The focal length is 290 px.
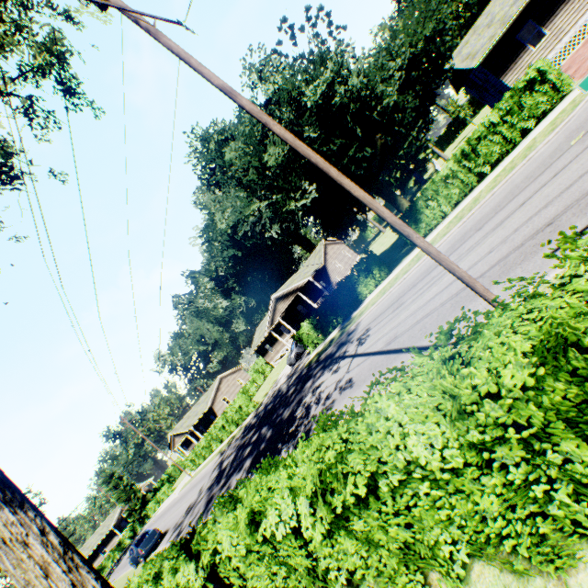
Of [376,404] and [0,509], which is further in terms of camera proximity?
[0,509]

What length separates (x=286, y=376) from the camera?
29094 millimetres

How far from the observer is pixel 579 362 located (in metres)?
1.90

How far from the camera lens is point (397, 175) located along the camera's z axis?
143 ft

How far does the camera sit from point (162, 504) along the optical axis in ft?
163

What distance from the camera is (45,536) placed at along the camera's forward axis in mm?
3967

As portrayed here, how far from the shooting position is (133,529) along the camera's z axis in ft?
173

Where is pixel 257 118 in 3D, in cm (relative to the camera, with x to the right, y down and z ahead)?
(-63, -307, 512)

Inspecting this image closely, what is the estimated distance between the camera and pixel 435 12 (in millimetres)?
12977

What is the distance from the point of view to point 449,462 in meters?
2.65

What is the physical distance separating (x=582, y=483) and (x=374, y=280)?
17696 mm

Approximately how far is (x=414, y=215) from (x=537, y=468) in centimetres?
1715

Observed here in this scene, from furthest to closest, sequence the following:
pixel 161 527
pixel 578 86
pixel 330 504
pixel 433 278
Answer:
pixel 161 527 → pixel 433 278 → pixel 578 86 → pixel 330 504

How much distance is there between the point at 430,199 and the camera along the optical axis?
16.9 m

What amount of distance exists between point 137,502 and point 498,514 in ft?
221

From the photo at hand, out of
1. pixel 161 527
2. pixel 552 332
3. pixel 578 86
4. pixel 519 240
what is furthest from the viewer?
pixel 161 527

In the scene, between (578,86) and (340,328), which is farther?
(340,328)

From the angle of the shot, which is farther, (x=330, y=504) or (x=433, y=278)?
(x=433, y=278)

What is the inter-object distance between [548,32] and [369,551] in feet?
97.2

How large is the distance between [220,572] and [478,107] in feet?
252

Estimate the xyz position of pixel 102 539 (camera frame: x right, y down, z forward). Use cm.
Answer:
(-3913, 5021, 6006)

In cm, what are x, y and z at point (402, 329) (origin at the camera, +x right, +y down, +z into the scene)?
(393, 128, 1060)

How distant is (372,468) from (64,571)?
170 inches
